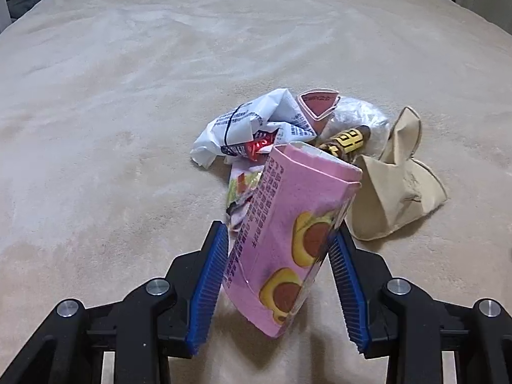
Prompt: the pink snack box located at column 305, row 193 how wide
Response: 28 mm

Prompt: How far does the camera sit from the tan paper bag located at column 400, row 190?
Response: 159 mm

